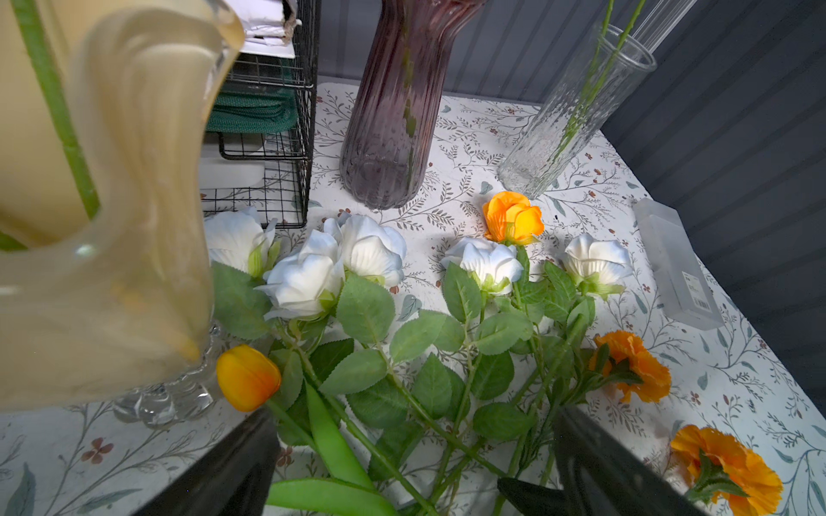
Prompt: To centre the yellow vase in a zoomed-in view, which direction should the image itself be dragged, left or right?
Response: right

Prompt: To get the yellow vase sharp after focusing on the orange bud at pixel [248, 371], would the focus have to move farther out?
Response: no

